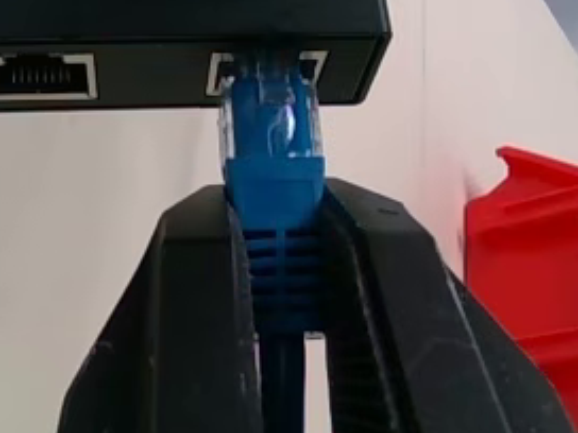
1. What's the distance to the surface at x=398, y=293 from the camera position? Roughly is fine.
7 cm or so.
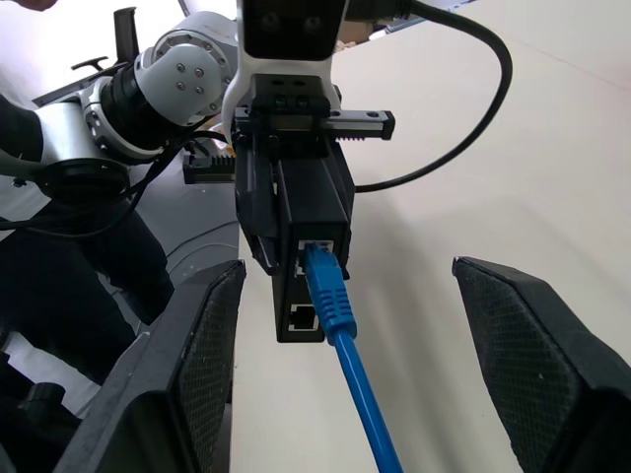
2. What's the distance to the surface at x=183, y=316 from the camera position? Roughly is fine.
7 cm or so.
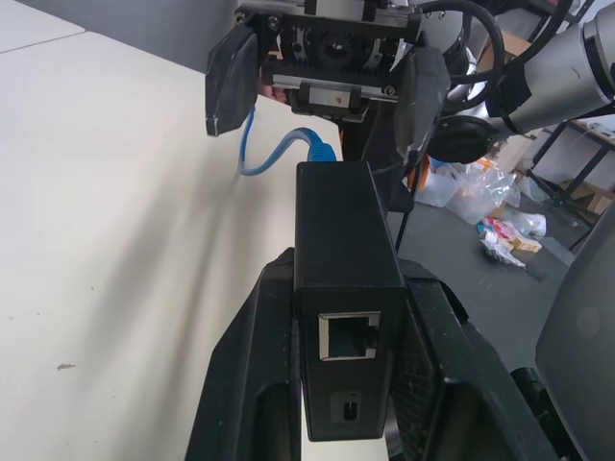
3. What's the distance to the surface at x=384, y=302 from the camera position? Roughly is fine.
7 cm or so.
